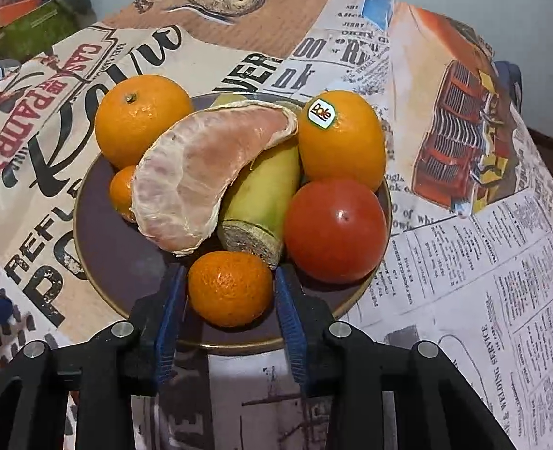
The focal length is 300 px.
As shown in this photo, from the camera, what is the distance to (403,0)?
87.4 centimetres

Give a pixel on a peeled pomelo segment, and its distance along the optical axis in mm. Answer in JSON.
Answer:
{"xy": [198, 176], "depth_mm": 131}

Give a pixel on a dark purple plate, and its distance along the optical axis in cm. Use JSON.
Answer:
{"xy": [121, 239], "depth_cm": 15.7}

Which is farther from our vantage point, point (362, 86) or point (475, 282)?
point (362, 86)

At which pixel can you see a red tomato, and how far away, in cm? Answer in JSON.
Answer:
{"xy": [336, 232], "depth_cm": 12.6}

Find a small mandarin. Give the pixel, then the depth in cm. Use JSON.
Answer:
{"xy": [230, 287], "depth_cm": 11.3}

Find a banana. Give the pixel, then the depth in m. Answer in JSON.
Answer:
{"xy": [266, 195], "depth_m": 0.148}

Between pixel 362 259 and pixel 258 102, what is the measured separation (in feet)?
0.335

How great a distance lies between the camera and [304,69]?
0.945ft

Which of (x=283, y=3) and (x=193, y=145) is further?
(x=283, y=3)

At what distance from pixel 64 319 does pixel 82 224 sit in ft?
0.191

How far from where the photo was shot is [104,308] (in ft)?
0.458

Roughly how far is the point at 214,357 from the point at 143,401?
41 millimetres

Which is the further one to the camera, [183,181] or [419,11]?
[419,11]

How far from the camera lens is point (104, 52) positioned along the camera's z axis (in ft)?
0.999

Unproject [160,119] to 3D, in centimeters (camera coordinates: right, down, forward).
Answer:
(-6.4, -5.9, 15.2)

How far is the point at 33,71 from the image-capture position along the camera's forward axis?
251mm

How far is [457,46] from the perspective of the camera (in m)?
0.315

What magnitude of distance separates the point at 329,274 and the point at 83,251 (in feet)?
0.419

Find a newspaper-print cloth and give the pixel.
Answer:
(503, 268)

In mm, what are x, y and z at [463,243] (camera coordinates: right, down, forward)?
(127, 14, 172)

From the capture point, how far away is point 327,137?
13.9cm

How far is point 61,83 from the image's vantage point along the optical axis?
0.841 ft
